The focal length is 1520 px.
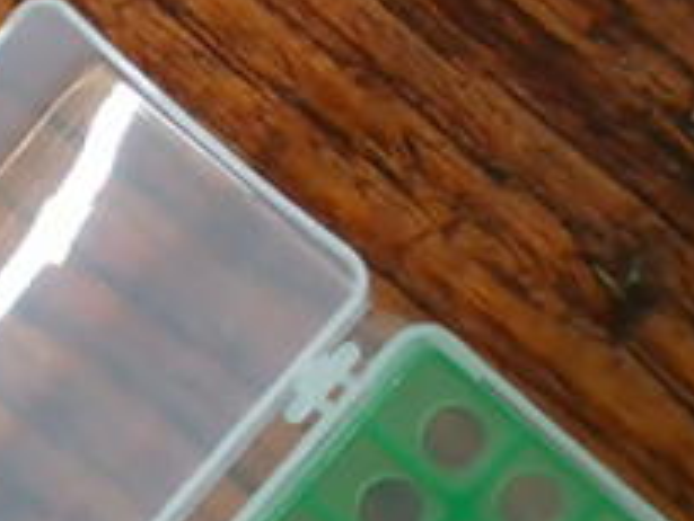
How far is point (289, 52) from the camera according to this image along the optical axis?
39.6 centimetres

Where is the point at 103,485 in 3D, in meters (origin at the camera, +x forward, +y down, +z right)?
(0.396, 0.059, -0.064)

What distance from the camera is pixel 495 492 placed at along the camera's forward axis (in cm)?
27.0

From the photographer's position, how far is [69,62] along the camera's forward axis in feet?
1.278

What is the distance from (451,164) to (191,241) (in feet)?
0.233

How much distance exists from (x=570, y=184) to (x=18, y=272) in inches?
5.75

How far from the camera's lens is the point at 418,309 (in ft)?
1.328

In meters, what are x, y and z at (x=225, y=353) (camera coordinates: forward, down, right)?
(0.398, 0.024, -0.032)

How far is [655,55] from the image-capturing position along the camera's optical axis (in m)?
0.405

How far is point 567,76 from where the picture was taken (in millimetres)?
403

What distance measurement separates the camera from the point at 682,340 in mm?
412

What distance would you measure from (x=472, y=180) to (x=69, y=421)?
0.123 metres

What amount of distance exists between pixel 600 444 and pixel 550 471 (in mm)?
145

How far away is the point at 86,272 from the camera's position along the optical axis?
394 mm

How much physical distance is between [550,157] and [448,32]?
1.66 inches

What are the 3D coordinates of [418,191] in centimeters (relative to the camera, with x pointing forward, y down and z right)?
(40.2, -1.8, 1.8)

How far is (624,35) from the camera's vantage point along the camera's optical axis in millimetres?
404
